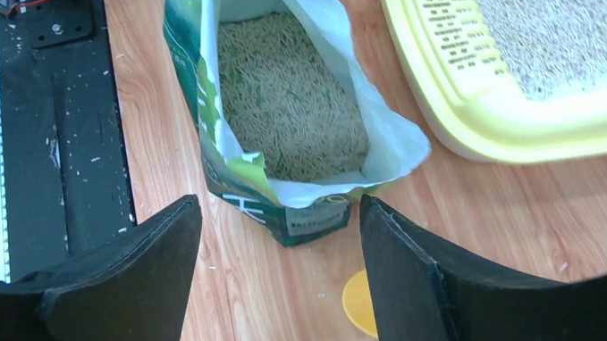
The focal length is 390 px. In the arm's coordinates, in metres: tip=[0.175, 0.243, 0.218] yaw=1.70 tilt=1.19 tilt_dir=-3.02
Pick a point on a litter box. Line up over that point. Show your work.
Litter box: pixel (497, 127)
Spot straight below the gripper: (275, 252)
Offset right in the image ≈ 0.161 m
Offset up in the image ≈ 0.078 m
Image right, in the arm's axes = (cos(yaw), sin(yaw)) = (cos(1.70), sin(1.70)) = (-0.129, 0.992)
Image up, in the arm's axes = (-sin(yaw), cos(yaw)) = (-0.992, -0.129)
Move = offset right · image right + offset up · image up = 0.161 · (-0.129, 0.992) + 0.078 · (-0.992, -0.129) = (-0.098, 0.150) m
New position = tip + move = (0.175, 0.243) + (-0.098, 0.150) = (0.077, 0.393) m
Length of the move = √((-0.098)² + 0.150²) = 0.179 m
Lined up to begin with (within 0.02 m)? 0.179 ≥ 0.02, so no
